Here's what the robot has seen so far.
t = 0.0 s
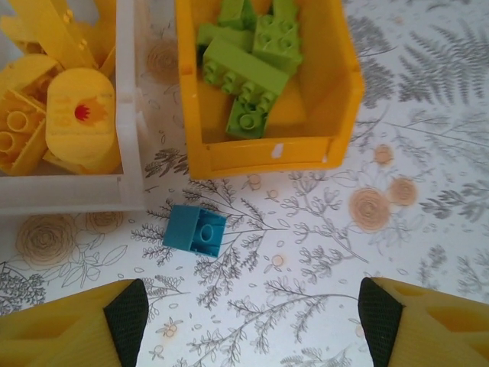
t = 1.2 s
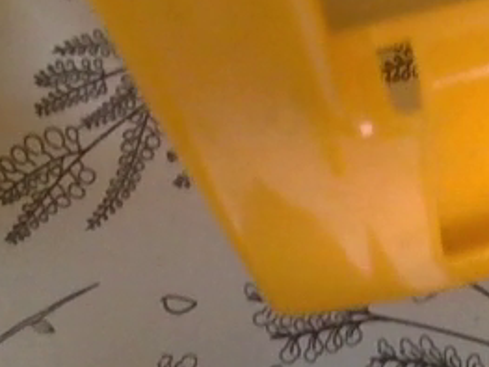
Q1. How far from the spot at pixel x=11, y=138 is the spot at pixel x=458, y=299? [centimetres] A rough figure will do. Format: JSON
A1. {"value_cm": 6}

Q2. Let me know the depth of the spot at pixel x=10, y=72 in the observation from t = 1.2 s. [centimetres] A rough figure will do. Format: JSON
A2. {"value_cm": 9}

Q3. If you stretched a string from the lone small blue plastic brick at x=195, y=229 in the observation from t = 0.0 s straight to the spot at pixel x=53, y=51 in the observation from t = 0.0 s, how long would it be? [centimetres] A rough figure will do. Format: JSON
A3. {"value_cm": 15}

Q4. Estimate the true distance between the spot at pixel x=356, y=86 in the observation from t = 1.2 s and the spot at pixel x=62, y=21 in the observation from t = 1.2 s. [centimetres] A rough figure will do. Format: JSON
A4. {"value_cm": 6}

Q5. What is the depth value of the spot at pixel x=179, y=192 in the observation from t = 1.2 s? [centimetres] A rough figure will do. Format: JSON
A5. {"value_cm": 9}

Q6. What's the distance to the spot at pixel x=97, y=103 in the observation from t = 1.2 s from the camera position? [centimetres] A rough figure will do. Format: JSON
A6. {"value_cm": 9}

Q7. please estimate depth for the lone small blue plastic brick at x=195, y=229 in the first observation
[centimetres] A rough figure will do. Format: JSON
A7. {"value_cm": 20}

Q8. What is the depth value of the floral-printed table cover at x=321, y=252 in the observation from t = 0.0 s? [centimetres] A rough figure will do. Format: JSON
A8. {"value_cm": 25}

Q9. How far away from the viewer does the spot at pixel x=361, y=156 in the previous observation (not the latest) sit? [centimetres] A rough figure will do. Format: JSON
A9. {"value_cm": 28}

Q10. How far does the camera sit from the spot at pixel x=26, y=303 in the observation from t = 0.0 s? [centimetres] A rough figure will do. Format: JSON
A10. {"value_cm": 20}

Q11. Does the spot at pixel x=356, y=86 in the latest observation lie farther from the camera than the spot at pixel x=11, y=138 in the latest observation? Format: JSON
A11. {"value": false}

